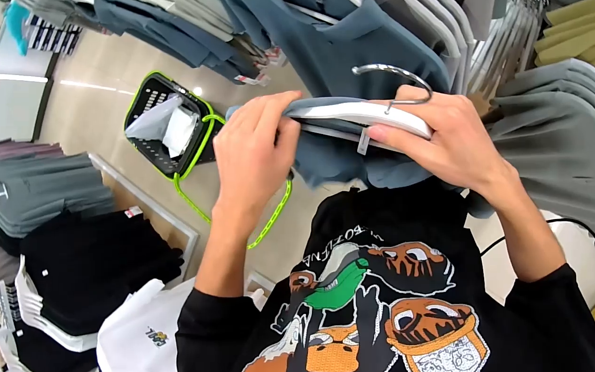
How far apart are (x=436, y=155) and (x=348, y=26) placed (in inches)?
8.95

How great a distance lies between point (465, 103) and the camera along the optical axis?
0.748 ft

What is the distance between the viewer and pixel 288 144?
30.6 centimetres

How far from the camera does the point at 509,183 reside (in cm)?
23.3

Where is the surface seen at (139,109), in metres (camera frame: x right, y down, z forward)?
(-0.787, -0.401, 1.270)

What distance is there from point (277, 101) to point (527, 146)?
549 millimetres

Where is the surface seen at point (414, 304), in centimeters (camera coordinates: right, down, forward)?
(11.5, 11.5, 25.2)

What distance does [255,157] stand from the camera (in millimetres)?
281

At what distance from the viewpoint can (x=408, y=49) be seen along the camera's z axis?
0.34 m

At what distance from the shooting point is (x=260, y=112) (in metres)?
0.29

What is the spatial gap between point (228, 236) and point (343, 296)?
148 mm

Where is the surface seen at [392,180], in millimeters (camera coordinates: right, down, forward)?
(119, -9, 356)

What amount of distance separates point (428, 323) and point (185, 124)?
1318 millimetres

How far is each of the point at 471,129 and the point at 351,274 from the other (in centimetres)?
20.9

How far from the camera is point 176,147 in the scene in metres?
1.32

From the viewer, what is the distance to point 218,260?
0.33 metres

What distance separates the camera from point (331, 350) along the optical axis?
0.22 meters
